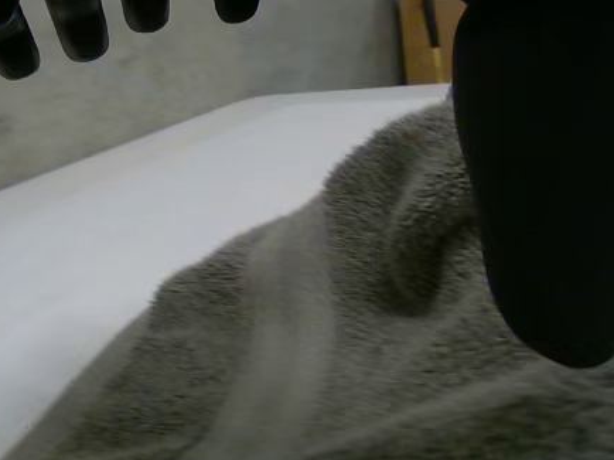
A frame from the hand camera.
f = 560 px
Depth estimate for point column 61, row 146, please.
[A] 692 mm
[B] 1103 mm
[A]
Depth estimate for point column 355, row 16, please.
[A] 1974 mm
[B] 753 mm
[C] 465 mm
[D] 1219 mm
[D]
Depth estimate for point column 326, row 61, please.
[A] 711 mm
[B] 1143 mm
[B]
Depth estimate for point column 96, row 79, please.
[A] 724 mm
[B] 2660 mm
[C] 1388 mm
[A]
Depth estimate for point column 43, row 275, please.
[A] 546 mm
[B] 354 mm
[B]
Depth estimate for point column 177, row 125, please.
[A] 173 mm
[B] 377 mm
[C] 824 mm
[C]
